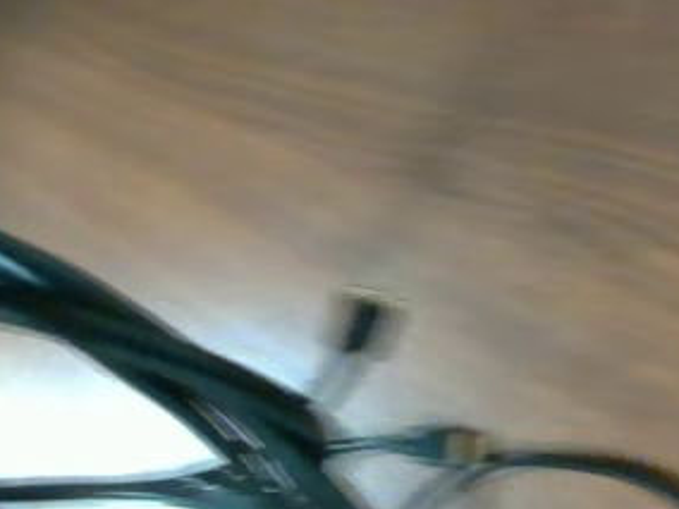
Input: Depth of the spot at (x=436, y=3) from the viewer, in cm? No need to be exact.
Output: About 36 centimetres.
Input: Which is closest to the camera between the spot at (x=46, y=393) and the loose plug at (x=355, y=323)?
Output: The loose plug at (x=355, y=323).
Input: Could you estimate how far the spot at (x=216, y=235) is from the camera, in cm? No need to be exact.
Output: About 42 centimetres.
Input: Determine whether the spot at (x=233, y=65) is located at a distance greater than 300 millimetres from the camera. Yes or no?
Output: Yes.
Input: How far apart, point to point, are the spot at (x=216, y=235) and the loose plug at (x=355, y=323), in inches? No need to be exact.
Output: About 4 inches.
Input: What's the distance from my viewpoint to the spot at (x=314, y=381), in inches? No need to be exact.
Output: About 14 inches.
